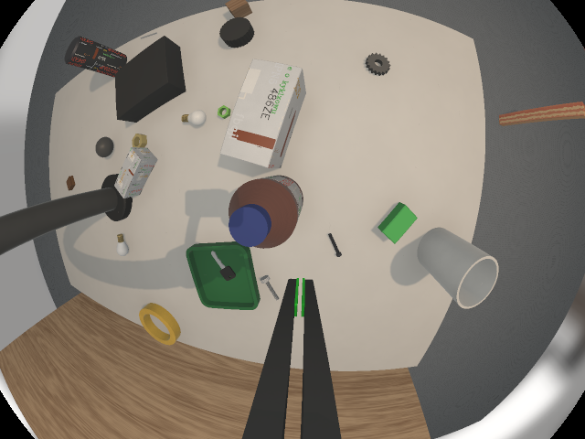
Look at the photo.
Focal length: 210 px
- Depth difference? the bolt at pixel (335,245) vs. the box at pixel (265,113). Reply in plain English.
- 0.099 m farther.
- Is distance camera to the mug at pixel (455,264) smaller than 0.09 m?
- no
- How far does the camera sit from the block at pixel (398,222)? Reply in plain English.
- It's 0.244 m away.
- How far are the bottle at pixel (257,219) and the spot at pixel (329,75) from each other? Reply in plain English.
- 0.220 m or so.
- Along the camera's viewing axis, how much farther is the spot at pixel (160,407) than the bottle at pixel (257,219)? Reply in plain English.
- Approximately 0.094 m.
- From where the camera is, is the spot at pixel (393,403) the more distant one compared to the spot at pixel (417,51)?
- yes
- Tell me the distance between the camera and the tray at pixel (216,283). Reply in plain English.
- Approximately 0.320 m.
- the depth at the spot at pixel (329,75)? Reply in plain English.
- Looks like 0.231 m.
